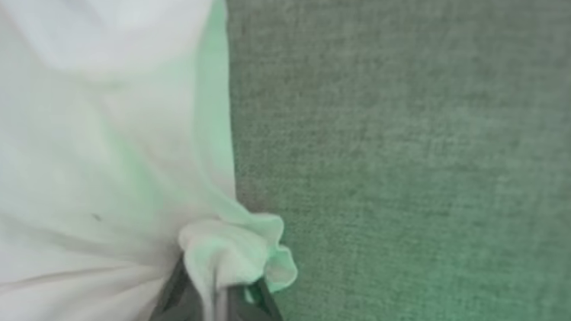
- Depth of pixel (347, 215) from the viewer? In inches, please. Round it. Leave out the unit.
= 4
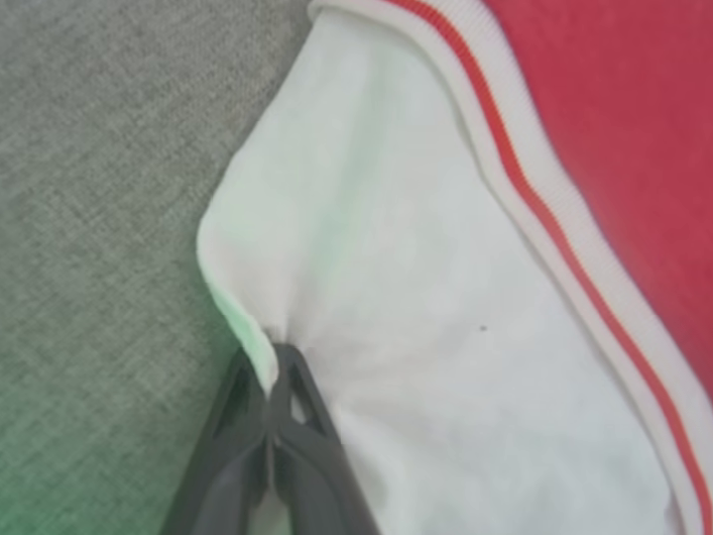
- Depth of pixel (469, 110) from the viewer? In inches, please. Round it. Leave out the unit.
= 5
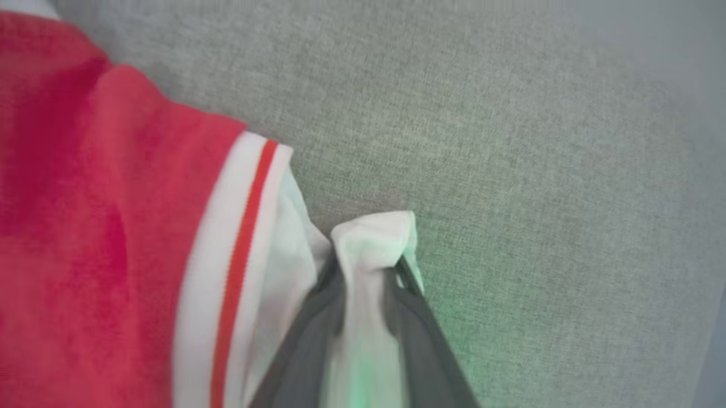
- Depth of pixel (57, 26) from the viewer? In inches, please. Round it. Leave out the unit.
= 3
